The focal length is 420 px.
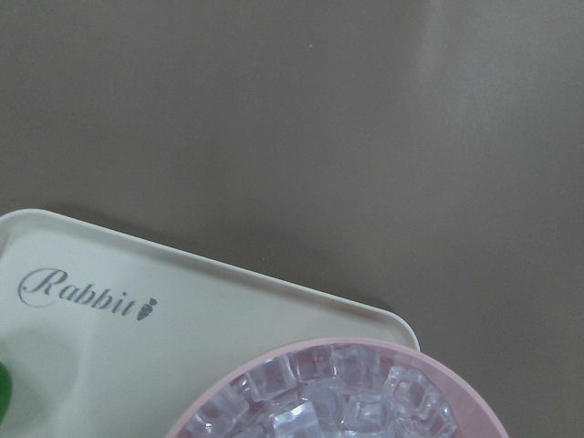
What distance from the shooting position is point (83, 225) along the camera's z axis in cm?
27.5

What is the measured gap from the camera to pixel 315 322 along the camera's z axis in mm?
301

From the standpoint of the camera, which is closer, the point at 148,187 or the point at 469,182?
the point at 148,187

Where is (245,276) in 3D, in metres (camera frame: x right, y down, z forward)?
(-0.033, 0.038, 0.294)

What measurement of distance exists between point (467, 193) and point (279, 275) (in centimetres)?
16.0

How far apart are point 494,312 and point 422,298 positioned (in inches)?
2.36

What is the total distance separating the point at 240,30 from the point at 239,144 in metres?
0.086

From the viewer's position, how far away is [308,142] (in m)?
0.314

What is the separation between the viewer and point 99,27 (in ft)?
0.974

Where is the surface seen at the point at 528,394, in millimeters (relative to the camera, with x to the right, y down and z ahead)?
(182, 133, 326)

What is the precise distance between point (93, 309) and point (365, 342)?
0.585ft

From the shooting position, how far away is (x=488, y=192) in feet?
1.095

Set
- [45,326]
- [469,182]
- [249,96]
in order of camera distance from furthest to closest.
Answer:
[469,182]
[249,96]
[45,326]

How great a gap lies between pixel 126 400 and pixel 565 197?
364 millimetres

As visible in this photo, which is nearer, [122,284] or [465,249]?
[122,284]

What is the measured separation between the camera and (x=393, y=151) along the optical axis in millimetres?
324

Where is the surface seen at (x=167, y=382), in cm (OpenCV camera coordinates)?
(-8.3, 10.7, 28.1)

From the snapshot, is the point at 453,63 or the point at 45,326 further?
the point at 453,63

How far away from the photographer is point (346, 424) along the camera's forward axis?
0.235 meters

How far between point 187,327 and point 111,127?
0.147 m

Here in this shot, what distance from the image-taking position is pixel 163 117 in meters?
0.299

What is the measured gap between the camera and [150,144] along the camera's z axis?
11.64 inches

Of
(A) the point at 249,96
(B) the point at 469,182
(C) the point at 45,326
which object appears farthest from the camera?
(B) the point at 469,182
